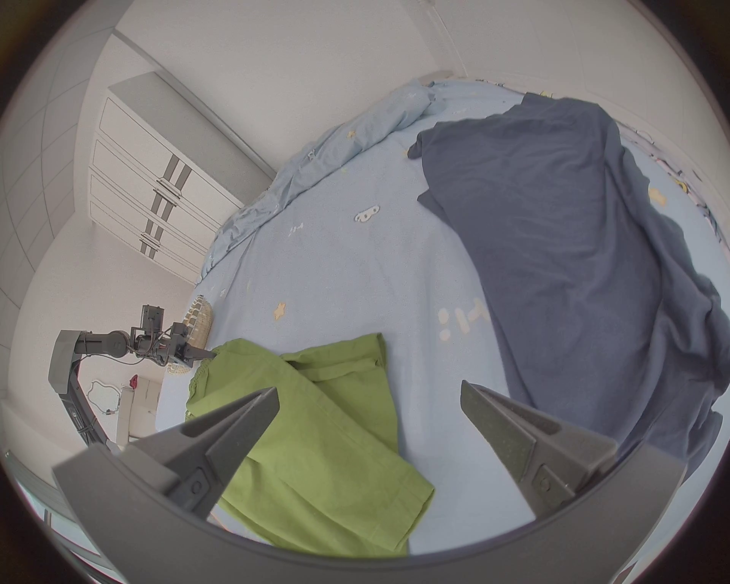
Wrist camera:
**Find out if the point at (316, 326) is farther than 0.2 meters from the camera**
yes

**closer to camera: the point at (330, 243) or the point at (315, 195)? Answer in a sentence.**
The point at (330, 243) is nearer the lens.

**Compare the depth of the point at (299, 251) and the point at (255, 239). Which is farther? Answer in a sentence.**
The point at (255, 239) is farther.

